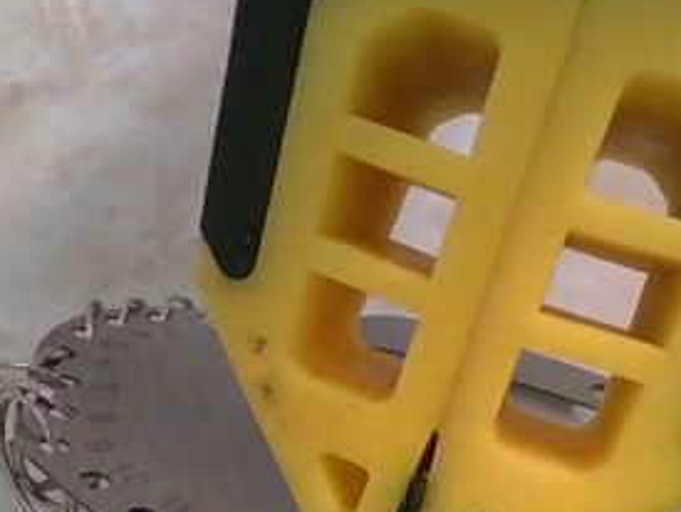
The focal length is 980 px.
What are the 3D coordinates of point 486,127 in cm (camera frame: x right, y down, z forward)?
(1.1, -1.0, 7.6)

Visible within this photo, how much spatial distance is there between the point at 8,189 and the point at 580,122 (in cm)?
21.6

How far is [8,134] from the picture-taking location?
280mm

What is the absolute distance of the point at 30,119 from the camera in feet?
0.935

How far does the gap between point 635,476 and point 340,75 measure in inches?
1.63

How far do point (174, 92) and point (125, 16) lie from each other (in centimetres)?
5.2

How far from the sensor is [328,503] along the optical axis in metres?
0.091

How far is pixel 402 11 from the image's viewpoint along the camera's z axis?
75 millimetres

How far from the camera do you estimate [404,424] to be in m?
0.085

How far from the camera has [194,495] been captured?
0.123 meters

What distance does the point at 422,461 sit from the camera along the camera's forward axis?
3.44 inches

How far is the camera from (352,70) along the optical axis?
3.07 inches

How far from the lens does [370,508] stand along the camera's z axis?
0.089 metres

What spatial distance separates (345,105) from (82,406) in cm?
7.6

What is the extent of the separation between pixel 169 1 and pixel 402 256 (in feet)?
0.885

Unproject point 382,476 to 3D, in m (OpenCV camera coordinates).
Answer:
(0.004, 0.020, 0.088)

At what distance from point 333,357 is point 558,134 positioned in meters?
0.030

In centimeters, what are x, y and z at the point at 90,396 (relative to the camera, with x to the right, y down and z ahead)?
(-3.5, 2.0, 13.8)
